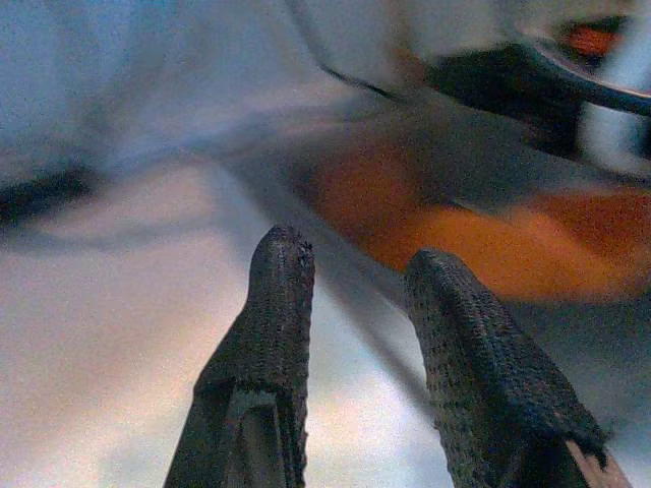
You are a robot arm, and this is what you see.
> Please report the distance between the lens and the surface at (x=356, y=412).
164 mm
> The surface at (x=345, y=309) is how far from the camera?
215 mm
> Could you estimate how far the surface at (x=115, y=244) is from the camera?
330 mm
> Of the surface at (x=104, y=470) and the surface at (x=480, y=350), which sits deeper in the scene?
The surface at (x=104, y=470)
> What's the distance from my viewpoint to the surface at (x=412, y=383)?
169 mm
